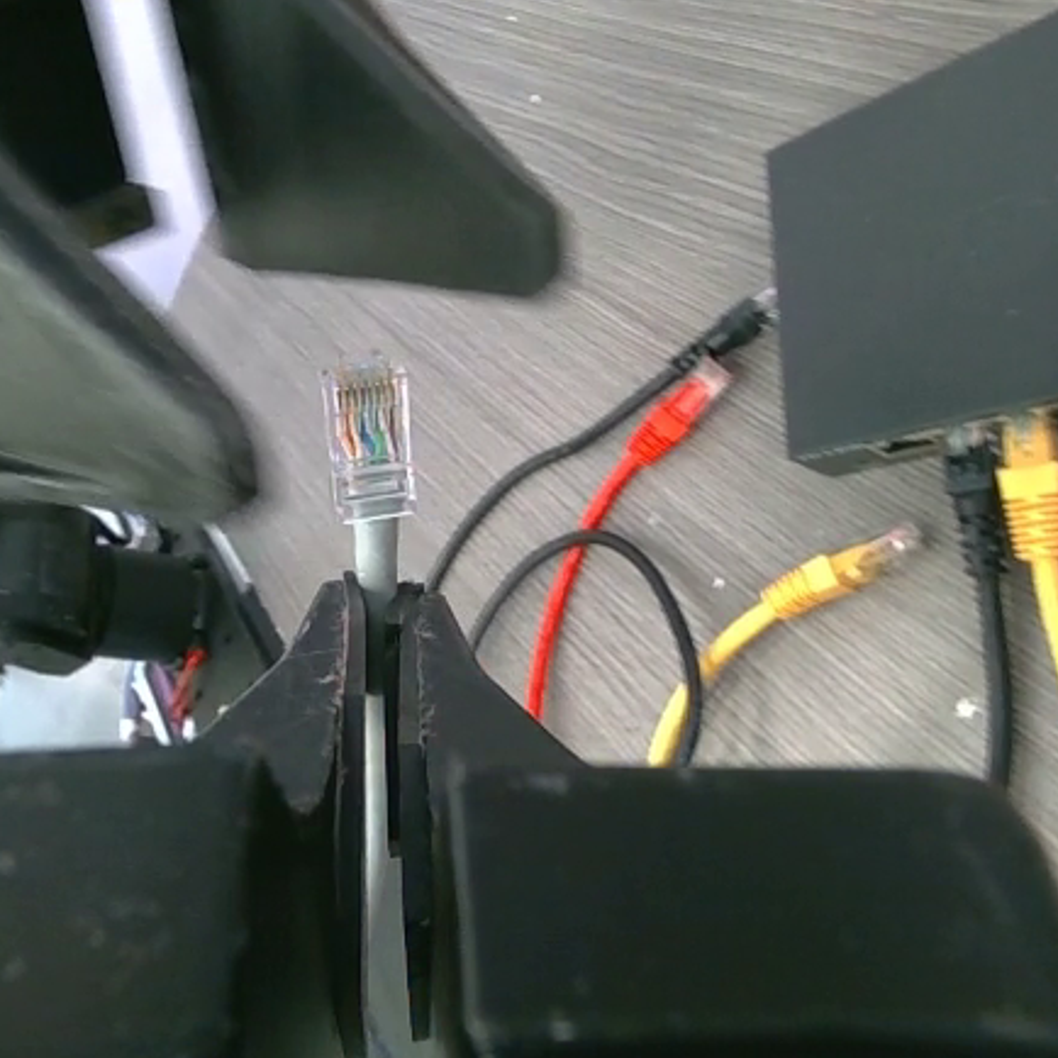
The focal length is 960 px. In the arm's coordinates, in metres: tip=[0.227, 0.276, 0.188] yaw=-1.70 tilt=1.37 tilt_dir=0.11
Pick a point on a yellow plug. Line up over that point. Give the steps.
Yellow plug: pixel (1032, 476)
Spot straight below the gripper: (392, 608)
Gap right in the picture ≈ 0.050 m
Gap up in the picture ≈ 0.049 m
Picture right, in the arm's axes = (cos(yaw), sin(yaw)) = (cos(-1.70), sin(-1.70)) = (-0.129, -0.992)
Picture up, in the arm's axes = (-sin(yaw), cos(yaw)) = (0.992, -0.129)
Move = gap right * picture right + gap up * picture up = 0.050 * (-0.129, -0.992) + 0.049 * (0.992, -0.129) = (0.042, -0.056) m
New position = tip + move = (0.227, 0.276) + (0.042, -0.056) = (0.269, 0.220) m
Distance to move = sqrt(0.042^2 + (-0.056)^2) = 0.070 m
Lined up already (within 0.02 m)? 0.070 >= 0.02, so no
